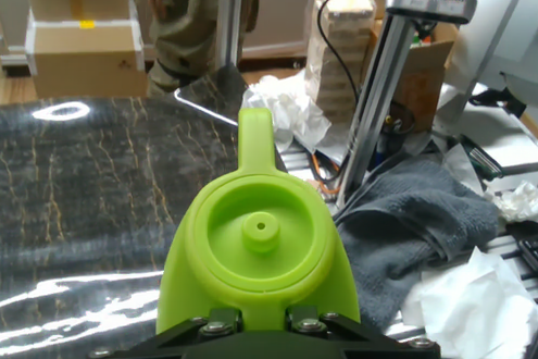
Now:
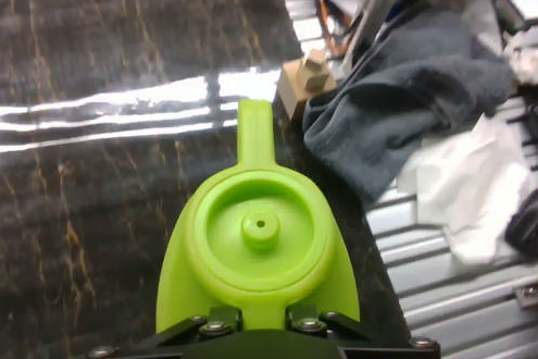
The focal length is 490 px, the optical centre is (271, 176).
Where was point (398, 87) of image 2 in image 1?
[389, 214]
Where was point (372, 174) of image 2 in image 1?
[375, 302]
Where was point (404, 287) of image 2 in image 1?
out of view
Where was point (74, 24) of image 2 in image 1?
[89, 174]
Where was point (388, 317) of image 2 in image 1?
out of view
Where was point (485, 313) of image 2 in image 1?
out of view
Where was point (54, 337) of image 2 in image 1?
out of view
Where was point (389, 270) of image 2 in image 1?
out of view
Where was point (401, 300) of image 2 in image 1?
out of view
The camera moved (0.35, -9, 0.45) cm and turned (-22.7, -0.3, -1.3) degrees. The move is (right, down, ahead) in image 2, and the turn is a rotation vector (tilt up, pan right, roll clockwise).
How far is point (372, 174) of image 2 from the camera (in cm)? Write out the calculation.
Same point in image 1: (375, 302)
Lens distortion: small
With the camera's turn undone = (375, 302) rotated by (22.7, 0.3, 1.3) degrees = (375, 107)
Disparity in y = 107 - 174 = -67 px
Pixels from centre = 107 - 176 = -69 px
Depth = (focal length × move down - pixels from centre × move ahead) / disparity = (490 × (-9) - (-69) × 0.45) / (-67) = (-4410 - (-31.05)) / (-67) = -4378.95 / (-67) = 65.4 cm
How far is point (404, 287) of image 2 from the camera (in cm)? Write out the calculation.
Same point in image 1: out of view, so can't triangulate
Estimated depth ≈ 63.2 cm
